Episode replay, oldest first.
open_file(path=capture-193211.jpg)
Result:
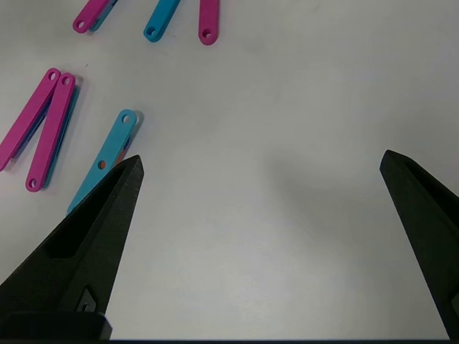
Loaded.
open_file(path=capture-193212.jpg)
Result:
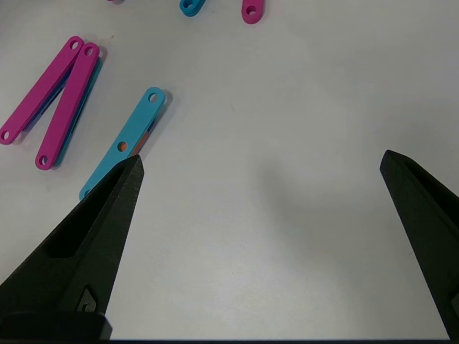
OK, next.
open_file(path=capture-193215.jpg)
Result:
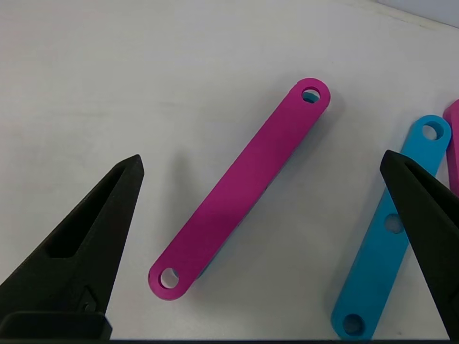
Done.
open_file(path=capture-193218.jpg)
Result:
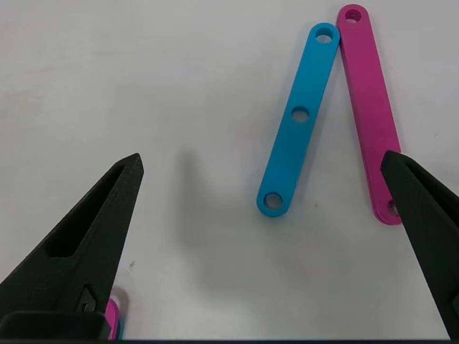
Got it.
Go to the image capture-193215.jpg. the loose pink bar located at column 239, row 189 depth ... 15.1 cm
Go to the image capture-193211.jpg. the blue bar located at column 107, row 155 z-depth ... 30.1 cm
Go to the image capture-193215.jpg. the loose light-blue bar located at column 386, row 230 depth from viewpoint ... 14.5 cm
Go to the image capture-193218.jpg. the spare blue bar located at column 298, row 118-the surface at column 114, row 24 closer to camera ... The spare blue bar located at column 298, row 118
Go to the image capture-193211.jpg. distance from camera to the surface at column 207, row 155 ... 28.4 cm
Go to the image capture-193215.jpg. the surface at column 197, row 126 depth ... 17.3 cm
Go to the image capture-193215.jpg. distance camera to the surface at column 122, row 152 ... 17.4 cm
